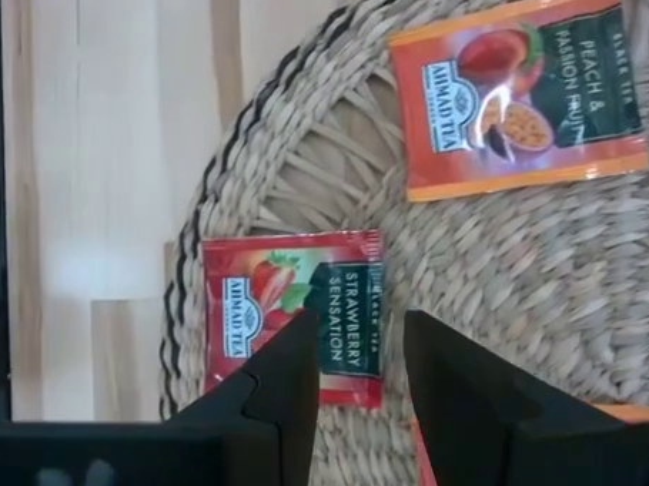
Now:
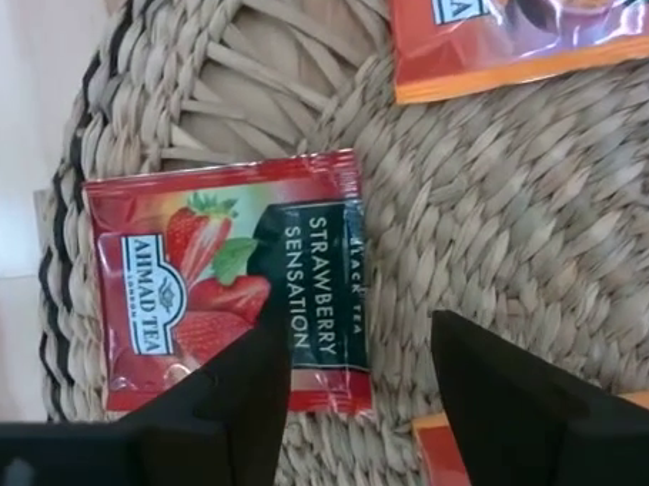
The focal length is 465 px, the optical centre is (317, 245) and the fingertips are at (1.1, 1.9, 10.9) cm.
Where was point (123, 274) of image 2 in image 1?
[222, 302]
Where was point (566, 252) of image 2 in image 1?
[521, 307]
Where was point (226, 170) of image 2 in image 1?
[293, 237]
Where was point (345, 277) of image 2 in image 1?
[368, 313]
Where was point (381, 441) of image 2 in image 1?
[389, 431]
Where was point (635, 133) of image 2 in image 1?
[569, 228]
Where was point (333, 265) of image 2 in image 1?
[360, 305]
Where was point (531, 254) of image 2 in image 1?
[496, 306]
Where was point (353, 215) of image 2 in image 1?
[375, 273]
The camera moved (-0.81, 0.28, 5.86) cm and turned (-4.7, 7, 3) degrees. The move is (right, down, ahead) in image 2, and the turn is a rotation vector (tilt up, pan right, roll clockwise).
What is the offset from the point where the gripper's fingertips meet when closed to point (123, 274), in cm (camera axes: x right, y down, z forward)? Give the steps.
Match in image 1: (222, 302)
Lens distortion: small
Corrected for the turn = (222, 302) rotated by (4.7, -7, -3) degrees = (164, 271)
Shift in x = 164 - 123 = 41 px
Pixels from centre = 164 - 317 = -153 px
Depth = (focal length * move right - pixels from centre * move ahead) / shift = (465 * (-0.81) - (-153) * 5.86) / 41 = (-376.65 - (-896.58)) / 41 = 519.93 / 41 = 12.7 cm
Right of the camera = (x - centre x) * depth / focal length = (123 - 317) * 12.7 / 465 = -5.3 cm
Down from the camera = (y - centre y) * depth / focal length = (274 - 245) * 12.7 / 465 = 0.8 cm
Offset = (right, down, depth) - fingertips = (-5.3, 0.8, 12.7) - (1.1, 1.9, 10.9) = (-6.4, -1.1, 1.8) cm
Would closing now pinch that exact spot? no
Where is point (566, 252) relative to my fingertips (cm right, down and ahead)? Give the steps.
Match in image 1: (521, 307)
Lens distortion: small
Corrected for the turn = (521, 307) rotated by (4.7, -7, -3) degrees = (457, 258)
Shift in x = 457 - 566 = -109 px
Pixels from centre = 457 - 317 = 140 px
Depth = (focal length * move right - pixels from centre * move ahead) / shift = (465 * (-0.81) - 140 * 5.86) / (-109) = (-376.65 - 820.4) / (-109) = -1197.05 / (-109) = 11.0 cm
Right of the camera = (x - centre x) * depth / focal length = (566 - 317) * 11.0 / 465 = 5.9 cm
Down from the camera = (y - centre y) * depth / focal length = (252 - 245) * 11.0 / 465 = 0.2 cm
Offset = (right, down, depth) - fingertips = (5.9, 0.2, 11.0) - (1.1, 1.9, 10.9) = (4.8, -1.7, 0.1) cm
Would closing now pinch that exact spot? maybe
